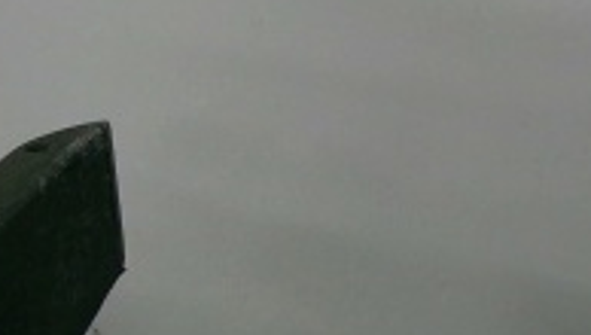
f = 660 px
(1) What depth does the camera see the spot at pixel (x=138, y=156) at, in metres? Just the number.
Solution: 0.141
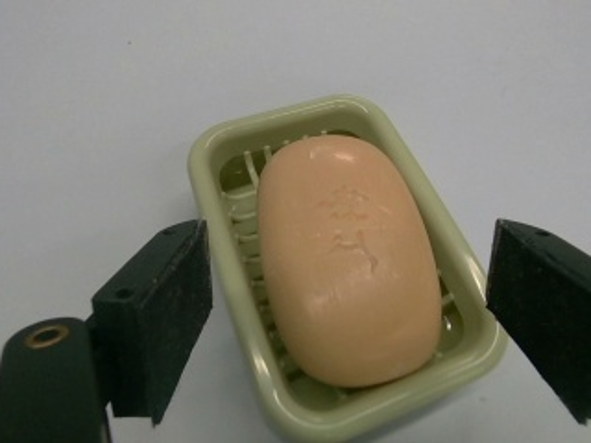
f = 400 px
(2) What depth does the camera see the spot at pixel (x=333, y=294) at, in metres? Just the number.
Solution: 0.117
